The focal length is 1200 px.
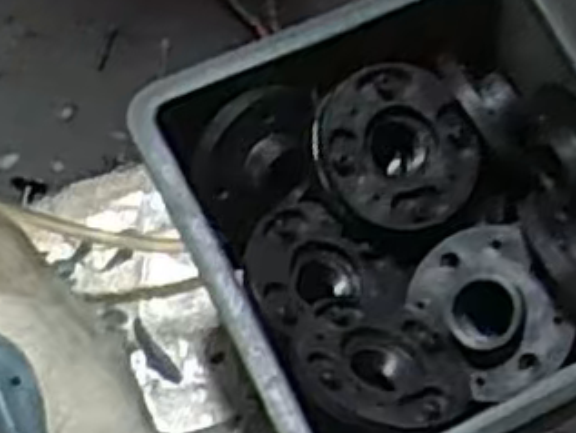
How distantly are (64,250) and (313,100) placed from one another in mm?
292

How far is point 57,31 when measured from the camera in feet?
3.197

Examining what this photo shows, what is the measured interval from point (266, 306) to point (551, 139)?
199 millimetres

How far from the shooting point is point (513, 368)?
0.650 meters

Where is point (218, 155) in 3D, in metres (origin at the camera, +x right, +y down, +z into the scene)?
(-0.039, -0.034, 0.679)

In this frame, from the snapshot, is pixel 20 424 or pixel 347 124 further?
pixel 347 124

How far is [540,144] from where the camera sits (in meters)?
0.704

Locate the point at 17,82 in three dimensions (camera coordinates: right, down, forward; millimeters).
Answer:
(-210, -104, 956)

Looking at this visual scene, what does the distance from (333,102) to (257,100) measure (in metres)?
0.044

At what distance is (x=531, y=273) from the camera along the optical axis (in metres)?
0.651

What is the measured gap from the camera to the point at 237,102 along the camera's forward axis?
68.1 cm

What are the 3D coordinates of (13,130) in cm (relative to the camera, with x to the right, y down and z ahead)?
(-20.9, -6.6, 93.8)

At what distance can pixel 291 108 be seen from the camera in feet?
2.254

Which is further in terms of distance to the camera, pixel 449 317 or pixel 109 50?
pixel 109 50

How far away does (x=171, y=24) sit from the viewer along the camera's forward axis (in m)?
0.971

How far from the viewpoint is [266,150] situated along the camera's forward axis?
2.244ft

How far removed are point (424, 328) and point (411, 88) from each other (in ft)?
0.480

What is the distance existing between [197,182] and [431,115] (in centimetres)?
14.6

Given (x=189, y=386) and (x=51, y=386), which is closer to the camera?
(x=51, y=386)

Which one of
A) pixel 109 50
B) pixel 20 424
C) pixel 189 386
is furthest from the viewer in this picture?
pixel 109 50

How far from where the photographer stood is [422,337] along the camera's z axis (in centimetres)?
65.3

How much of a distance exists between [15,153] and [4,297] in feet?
1.064

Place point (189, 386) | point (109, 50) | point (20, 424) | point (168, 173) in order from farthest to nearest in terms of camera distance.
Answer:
1. point (109, 50)
2. point (189, 386)
3. point (168, 173)
4. point (20, 424)
